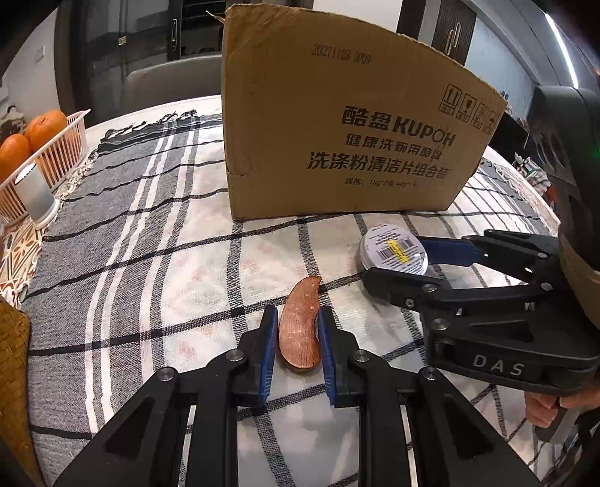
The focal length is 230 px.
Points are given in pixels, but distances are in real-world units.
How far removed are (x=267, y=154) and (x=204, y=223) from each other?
7.5cm

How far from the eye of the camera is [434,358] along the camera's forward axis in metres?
0.068

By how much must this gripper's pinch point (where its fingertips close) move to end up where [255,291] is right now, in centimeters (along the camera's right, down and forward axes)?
(-2.6, -1.2, 0.8)

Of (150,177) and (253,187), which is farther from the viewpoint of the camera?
(150,177)

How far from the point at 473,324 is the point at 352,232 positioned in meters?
0.127

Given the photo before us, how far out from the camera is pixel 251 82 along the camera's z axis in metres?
0.090

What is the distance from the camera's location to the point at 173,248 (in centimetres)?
15.0

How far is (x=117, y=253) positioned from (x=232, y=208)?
0.331ft

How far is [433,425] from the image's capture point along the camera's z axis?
0.043 metres

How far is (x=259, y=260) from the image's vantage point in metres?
0.153

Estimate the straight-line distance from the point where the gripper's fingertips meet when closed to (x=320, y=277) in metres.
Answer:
0.029

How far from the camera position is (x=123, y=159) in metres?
0.224

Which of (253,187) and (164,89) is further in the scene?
(164,89)

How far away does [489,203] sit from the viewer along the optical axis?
269mm

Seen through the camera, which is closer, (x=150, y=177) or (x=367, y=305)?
(x=367, y=305)

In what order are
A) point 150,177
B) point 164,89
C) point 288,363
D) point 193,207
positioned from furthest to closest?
1. point 164,89
2. point 150,177
3. point 193,207
4. point 288,363

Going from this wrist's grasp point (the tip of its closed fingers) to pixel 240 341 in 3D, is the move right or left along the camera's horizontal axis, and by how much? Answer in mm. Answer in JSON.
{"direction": "left", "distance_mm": 24}

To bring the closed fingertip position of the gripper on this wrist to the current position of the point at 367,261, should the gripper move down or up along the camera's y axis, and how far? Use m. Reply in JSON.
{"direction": "up", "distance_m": 0.031}

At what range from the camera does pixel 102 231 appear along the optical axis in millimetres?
149

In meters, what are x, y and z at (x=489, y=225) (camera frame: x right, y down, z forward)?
(0.258, -0.039, 0.227)

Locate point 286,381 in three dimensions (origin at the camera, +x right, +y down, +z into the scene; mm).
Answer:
(-6, 66, 107)

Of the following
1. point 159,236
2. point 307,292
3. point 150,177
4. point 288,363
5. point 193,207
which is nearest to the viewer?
point 288,363

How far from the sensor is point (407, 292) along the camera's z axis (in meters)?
0.104

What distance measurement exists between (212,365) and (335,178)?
139mm

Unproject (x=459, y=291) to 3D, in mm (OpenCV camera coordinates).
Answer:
(70, 16, 81)

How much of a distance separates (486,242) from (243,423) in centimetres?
17.9

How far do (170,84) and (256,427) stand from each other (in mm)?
665
